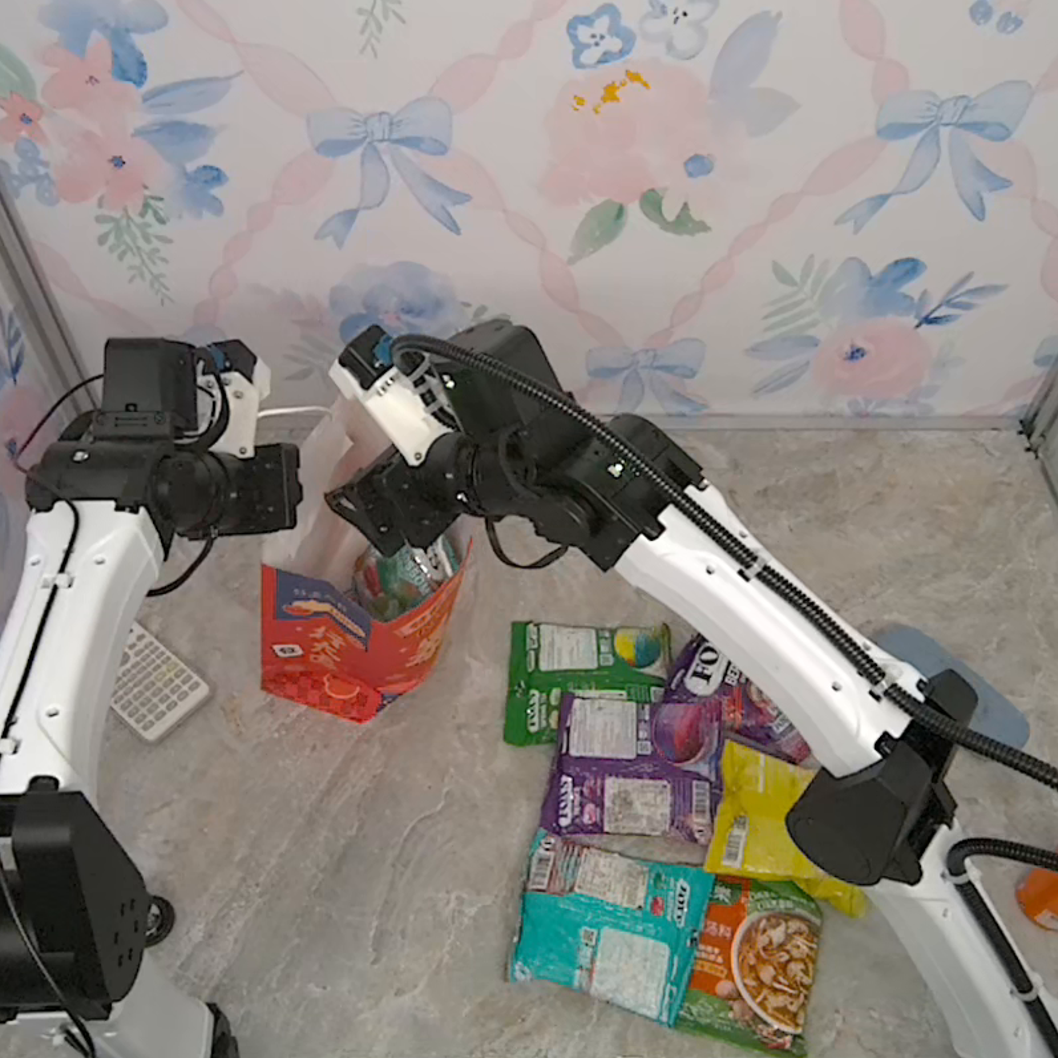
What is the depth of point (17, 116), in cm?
95.6
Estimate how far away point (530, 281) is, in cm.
111.4
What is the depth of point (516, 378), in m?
0.55
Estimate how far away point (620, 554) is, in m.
0.58
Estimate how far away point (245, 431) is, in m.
0.74
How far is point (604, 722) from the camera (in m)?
0.93
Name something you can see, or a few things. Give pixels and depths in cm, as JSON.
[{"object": "white calculator", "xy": [156, 689], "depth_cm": 98.0}]
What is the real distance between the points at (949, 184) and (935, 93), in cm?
10.4
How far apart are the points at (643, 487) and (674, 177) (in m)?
0.57
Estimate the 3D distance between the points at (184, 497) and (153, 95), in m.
0.54
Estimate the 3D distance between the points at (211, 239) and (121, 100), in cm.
16.2
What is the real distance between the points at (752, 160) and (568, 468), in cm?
58.9
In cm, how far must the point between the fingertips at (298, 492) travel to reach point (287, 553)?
5.6
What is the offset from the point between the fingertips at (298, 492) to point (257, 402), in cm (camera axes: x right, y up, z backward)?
-1.3, 6.6, 8.5
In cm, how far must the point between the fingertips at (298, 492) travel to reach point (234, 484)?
13.3
